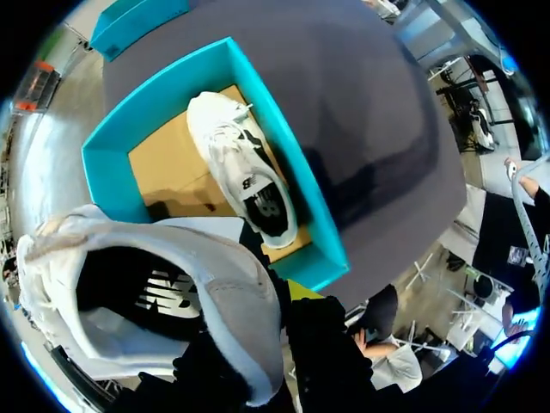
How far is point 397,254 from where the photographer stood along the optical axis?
1.274 ft

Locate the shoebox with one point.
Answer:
(107, 172)

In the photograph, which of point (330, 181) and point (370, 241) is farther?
point (370, 241)

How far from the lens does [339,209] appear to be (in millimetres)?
356

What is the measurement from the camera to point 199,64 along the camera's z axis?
0.623ft

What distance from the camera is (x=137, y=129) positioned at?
247 mm

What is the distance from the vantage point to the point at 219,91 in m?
0.29

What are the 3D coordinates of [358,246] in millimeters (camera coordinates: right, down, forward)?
(192, 80, 372)

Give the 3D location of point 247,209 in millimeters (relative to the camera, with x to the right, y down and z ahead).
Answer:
(-41, -2, 280)

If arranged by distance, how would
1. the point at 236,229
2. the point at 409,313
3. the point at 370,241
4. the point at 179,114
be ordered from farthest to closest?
the point at 409,313 > the point at 370,241 > the point at 179,114 > the point at 236,229

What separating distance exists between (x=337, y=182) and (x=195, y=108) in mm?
296

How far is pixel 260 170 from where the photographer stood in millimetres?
237

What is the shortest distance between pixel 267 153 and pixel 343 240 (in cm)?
23.6

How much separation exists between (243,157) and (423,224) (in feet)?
1.65

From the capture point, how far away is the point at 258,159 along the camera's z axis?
23.3 centimetres

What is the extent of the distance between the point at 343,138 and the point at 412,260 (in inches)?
15.58

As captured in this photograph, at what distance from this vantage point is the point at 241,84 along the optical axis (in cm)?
25.4
